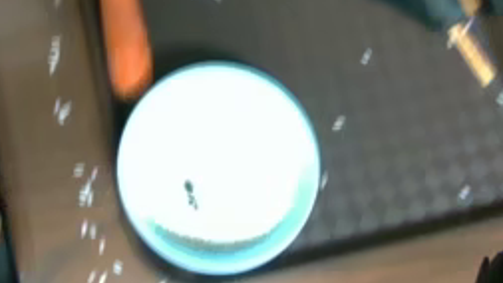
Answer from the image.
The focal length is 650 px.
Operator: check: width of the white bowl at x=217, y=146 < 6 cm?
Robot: no
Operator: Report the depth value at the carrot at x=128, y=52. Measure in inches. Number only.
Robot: 16.4
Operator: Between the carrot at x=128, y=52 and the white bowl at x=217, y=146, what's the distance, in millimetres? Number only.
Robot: 83
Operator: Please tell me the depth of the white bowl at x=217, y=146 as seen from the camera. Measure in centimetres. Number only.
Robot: 41.8
